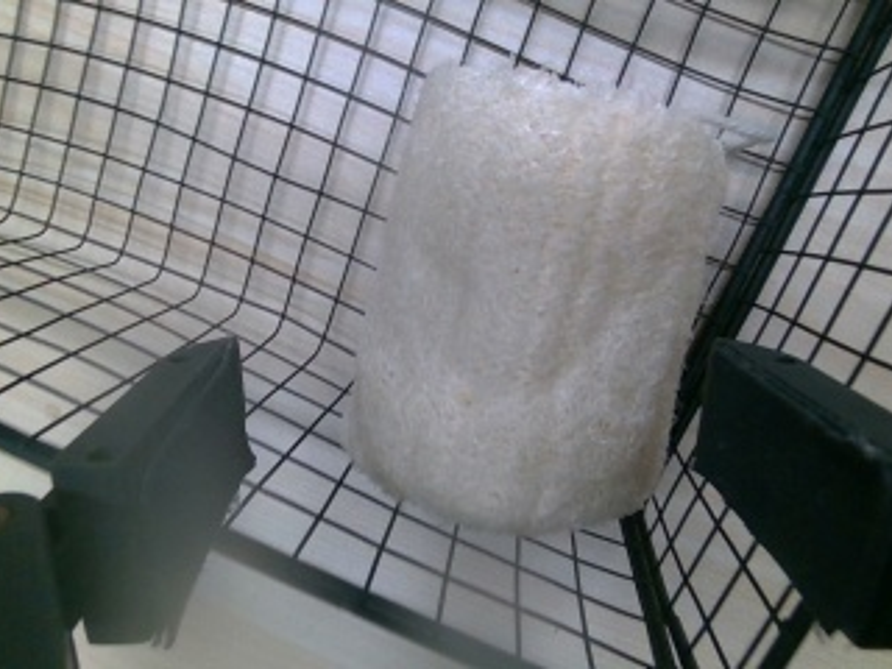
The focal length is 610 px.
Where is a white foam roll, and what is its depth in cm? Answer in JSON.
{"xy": [539, 299], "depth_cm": 9.8}
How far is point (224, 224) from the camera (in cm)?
17.3
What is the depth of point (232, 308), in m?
0.177
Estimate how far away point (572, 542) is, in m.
0.170
